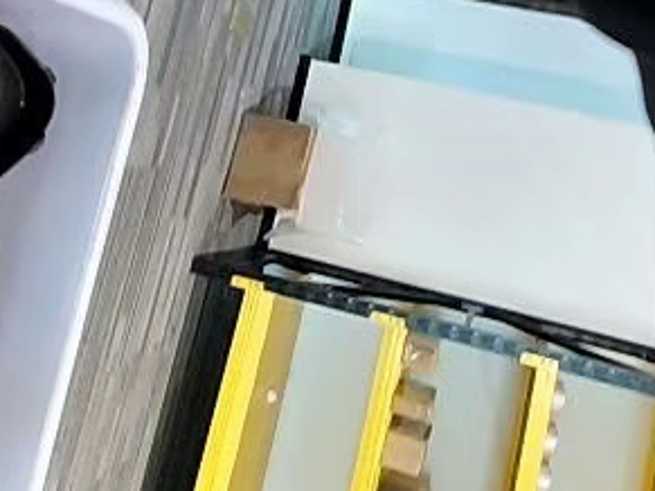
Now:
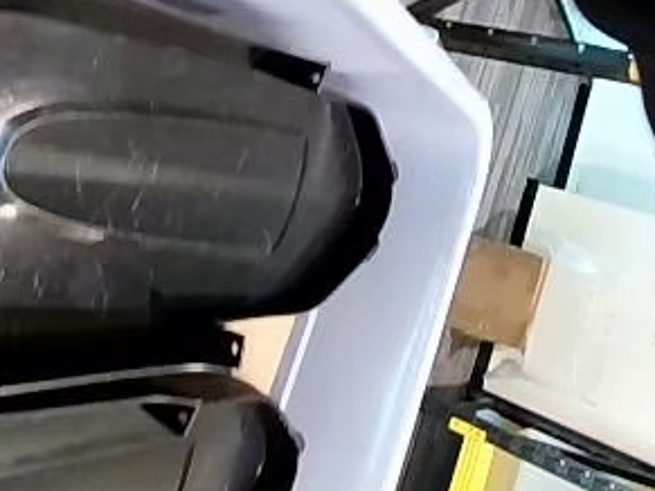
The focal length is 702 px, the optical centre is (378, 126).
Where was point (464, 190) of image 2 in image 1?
[126, 83]
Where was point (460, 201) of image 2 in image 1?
[123, 92]
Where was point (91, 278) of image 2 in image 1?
out of view
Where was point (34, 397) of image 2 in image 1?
out of view
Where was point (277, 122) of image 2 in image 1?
out of view
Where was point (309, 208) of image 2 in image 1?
out of view
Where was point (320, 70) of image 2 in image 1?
out of view
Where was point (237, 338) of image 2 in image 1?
out of view
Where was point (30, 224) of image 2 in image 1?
out of view
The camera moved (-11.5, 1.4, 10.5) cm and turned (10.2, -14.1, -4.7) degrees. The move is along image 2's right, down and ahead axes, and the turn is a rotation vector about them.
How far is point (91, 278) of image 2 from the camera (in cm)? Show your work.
Same point in image 1: out of view, so can't triangulate
Depth by eye: about 28.9 cm
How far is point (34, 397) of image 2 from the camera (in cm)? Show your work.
Same point in image 1: out of view, so can't triangulate
Depth by eye: about 23.9 cm
